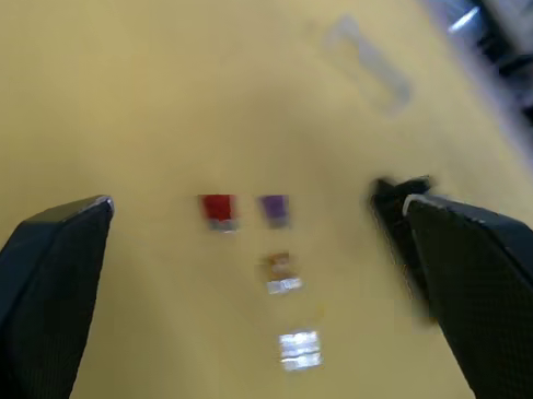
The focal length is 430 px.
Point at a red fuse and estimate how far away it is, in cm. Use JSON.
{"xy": [217, 204], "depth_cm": 21.2}
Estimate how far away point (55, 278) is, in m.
0.068
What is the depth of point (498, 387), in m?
0.069
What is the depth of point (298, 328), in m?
0.203
